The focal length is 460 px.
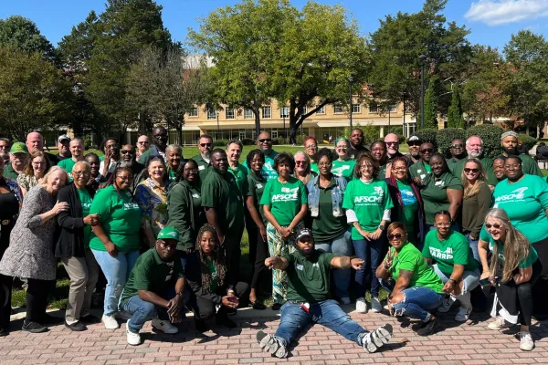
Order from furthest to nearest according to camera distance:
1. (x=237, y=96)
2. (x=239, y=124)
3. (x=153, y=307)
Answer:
1. (x=239, y=124)
2. (x=237, y=96)
3. (x=153, y=307)

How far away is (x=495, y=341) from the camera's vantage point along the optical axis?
4672 mm

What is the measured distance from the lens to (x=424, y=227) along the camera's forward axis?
5.81 metres

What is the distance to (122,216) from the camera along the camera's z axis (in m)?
4.96

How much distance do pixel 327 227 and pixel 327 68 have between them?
128 ft

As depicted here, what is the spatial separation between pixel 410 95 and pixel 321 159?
49.0m

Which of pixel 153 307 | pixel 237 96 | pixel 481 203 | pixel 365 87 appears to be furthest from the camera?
pixel 365 87

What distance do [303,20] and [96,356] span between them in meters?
41.5

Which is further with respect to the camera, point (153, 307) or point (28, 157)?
point (28, 157)

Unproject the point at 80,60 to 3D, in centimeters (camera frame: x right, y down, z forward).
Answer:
(-2407, -1520, 5788)

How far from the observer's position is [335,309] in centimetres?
495

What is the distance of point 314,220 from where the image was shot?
5695mm

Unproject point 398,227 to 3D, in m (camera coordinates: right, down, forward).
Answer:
(1.35, 0.49, 5.02)

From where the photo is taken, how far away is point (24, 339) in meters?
4.82

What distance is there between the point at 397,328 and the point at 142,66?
3950 centimetres

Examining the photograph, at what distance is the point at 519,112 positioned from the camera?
157ft

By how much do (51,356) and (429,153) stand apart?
5120mm

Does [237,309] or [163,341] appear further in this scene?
[237,309]

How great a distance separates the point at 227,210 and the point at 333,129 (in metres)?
64.3

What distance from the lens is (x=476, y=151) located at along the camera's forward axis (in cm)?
631

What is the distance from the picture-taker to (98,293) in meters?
5.89

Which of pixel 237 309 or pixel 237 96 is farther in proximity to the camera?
pixel 237 96

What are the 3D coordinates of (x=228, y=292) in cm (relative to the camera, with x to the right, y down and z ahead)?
(-49, 118, 500)
